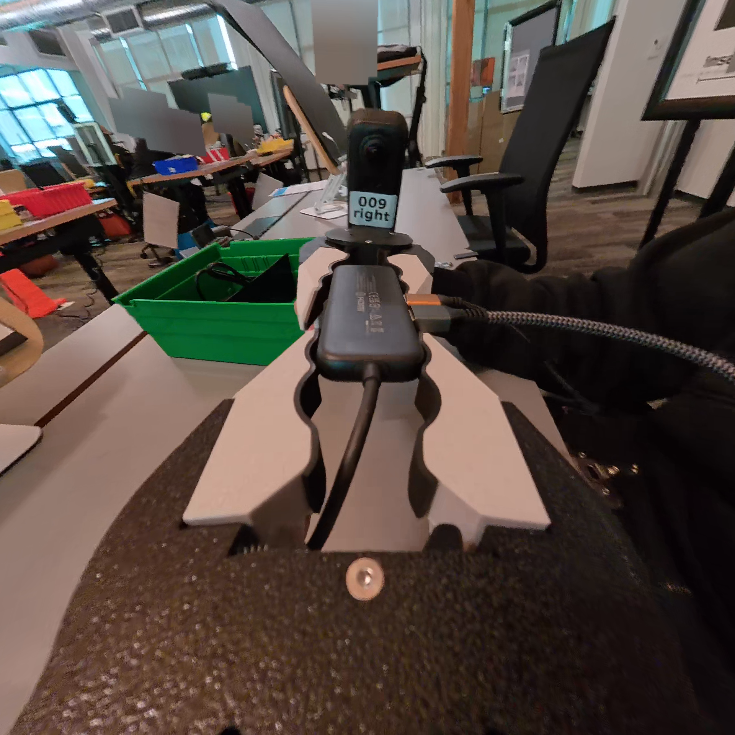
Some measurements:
> How far back from the lens is point (47, 609)?
approximately 22.3 centimeters
> Depth comparison between point (46, 344) and point (414, 376): which is farther?
point (46, 344)
> Give me the depth of point (354, 353).
approximately 11.2 centimeters
> What depth does the camera see point (137, 242) at?
approximately 425.0 centimeters
> Looking at this photo, what's the depth of point (593, 10)?
approximately 342.9 centimeters
